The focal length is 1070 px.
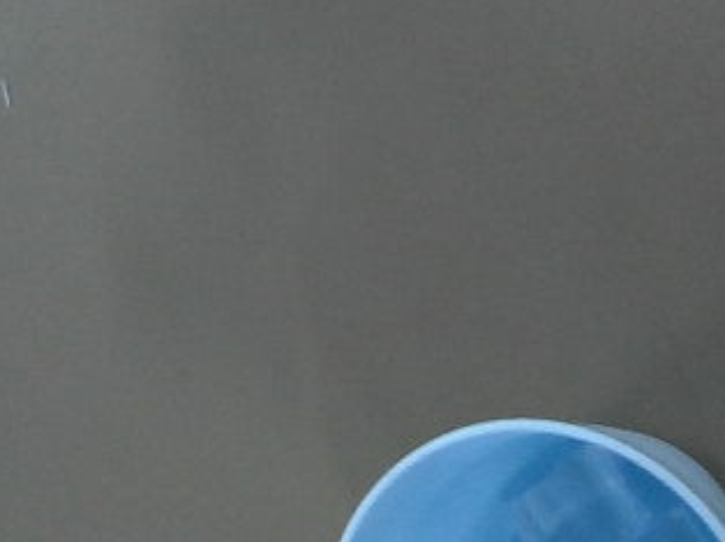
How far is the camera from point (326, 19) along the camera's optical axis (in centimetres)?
28.9

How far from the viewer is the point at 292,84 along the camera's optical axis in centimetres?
29.2

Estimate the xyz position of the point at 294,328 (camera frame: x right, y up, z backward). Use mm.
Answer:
(-18, -15, -290)

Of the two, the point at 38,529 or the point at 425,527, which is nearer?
the point at 425,527

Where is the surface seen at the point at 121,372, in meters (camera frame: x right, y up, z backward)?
(-0.069, -0.029, -0.311)

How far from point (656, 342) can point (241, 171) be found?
0.122 metres

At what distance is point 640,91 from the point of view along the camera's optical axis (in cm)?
25.5

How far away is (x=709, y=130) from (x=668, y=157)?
0.012 m

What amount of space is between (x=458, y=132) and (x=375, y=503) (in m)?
0.116

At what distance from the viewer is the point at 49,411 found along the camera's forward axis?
0.320 meters

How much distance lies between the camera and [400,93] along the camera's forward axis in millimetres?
279

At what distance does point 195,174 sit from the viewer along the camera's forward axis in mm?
304

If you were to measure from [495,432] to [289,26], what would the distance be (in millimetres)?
151

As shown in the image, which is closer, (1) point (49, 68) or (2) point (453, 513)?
(2) point (453, 513)

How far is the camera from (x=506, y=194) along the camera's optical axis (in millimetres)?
267

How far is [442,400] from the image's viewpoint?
0.273 m

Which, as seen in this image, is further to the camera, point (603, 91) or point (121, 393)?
point (121, 393)

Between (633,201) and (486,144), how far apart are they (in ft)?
0.132

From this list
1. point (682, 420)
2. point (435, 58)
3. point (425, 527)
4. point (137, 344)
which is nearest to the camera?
point (425, 527)

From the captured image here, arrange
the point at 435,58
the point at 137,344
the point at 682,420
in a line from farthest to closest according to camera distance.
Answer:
the point at 137,344 > the point at 435,58 > the point at 682,420

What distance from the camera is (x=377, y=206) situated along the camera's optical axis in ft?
0.922

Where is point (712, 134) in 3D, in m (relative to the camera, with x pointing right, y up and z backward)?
(0.083, 0.032, -0.248)

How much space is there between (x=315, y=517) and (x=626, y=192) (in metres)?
0.117
